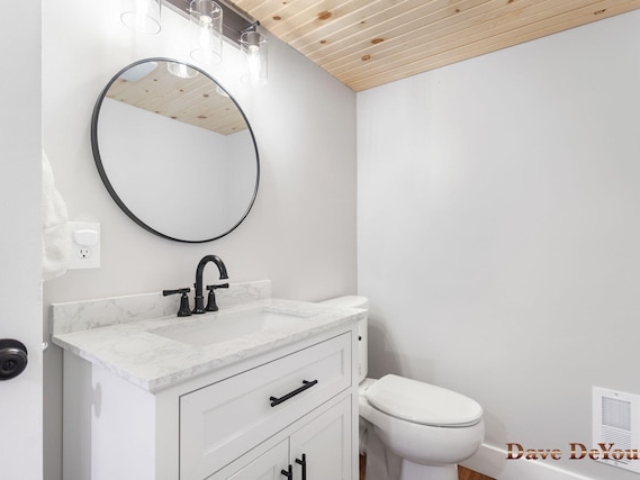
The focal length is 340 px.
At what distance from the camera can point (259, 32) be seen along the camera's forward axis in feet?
5.19

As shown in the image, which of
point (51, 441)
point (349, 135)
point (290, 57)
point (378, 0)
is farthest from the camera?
point (349, 135)

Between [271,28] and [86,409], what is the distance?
1.64 meters

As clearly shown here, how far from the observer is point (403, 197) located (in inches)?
81.5

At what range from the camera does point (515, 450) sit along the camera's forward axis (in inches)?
67.4

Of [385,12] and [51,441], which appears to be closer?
[51,441]

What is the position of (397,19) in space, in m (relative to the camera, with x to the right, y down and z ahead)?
(0.35, -0.99, 1.55)

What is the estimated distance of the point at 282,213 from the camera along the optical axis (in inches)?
67.7

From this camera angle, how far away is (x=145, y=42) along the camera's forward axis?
3.89 feet

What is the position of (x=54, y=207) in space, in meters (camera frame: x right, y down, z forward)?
(-0.65, -0.08, 0.83)

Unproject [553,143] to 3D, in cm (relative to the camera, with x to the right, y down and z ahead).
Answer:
(111, -46, 164)

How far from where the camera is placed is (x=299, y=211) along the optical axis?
182 cm

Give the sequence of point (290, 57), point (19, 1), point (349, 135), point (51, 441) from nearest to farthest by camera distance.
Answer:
point (19, 1) < point (51, 441) < point (290, 57) < point (349, 135)

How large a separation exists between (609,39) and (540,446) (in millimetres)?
1894

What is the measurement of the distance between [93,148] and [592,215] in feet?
6.53

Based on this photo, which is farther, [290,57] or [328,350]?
[290,57]

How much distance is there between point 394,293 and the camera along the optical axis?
2104 millimetres

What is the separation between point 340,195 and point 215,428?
1553mm

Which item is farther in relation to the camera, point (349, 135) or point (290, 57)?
point (349, 135)

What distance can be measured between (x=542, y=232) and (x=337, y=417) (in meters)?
1.29

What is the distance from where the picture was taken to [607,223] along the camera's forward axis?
1522 millimetres

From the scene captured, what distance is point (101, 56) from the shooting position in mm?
1072

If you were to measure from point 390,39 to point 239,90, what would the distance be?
802 millimetres
